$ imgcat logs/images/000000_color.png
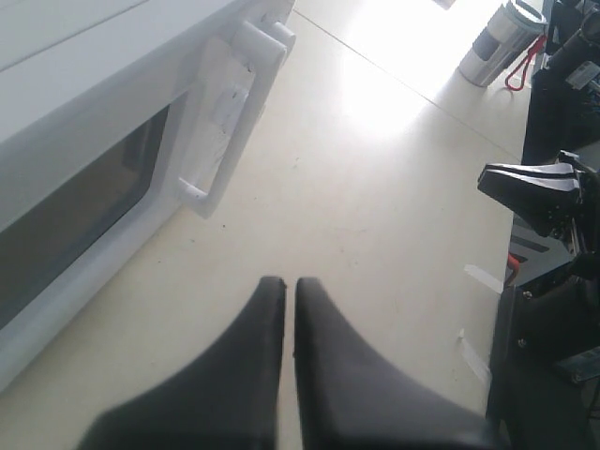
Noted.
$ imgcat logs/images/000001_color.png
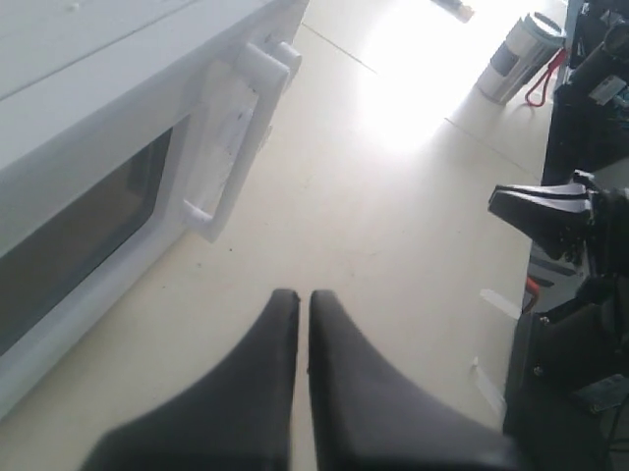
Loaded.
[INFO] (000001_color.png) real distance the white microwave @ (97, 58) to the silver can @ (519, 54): 0.77 metres
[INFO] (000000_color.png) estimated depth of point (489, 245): 0.62 metres
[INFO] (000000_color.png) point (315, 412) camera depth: 0.07 metres
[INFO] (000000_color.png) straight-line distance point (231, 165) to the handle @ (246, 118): 0.05 metres
